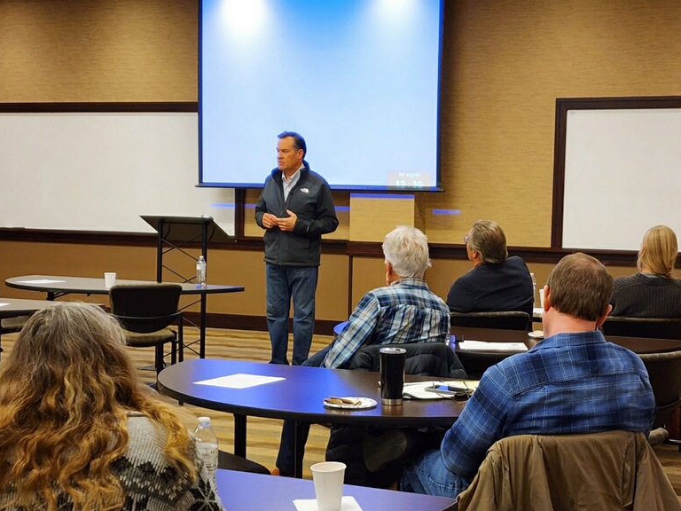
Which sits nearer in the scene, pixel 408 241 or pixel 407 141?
pixel 408 241

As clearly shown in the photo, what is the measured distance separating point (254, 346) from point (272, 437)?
3051 millimetres

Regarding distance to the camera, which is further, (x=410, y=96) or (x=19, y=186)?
(x=19, y=186)

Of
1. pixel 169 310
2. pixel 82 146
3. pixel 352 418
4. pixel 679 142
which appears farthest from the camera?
pixel 82 146

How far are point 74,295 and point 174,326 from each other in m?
1.07

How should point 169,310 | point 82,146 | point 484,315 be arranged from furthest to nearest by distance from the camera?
point 82,146, point 169,310, point 484,315

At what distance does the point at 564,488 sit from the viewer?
6.97ft

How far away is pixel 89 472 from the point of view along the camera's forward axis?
56.2 inches

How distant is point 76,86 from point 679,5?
6.18 meters

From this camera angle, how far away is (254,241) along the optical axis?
902 centimetres

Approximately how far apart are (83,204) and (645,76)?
5930 millimetres

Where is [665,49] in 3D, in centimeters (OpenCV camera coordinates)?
(286, -182, 761)

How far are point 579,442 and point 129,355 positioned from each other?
1.12 meters

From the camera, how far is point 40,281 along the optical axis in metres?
6.57

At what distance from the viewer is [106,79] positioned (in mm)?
9487

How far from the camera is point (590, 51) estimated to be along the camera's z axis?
783 centimetres

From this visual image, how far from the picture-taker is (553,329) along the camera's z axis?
2327 millimetres

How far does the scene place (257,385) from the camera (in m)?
2.99

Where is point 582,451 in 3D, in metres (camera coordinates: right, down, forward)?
(0.59, 0.48, 2.12)

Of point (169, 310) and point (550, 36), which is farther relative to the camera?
point (550, 36)

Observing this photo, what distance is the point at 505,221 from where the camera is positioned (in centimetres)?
816

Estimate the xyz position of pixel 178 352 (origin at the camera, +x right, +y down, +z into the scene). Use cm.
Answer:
(-136, 82, 747)

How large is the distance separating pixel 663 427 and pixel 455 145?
13.5 ft
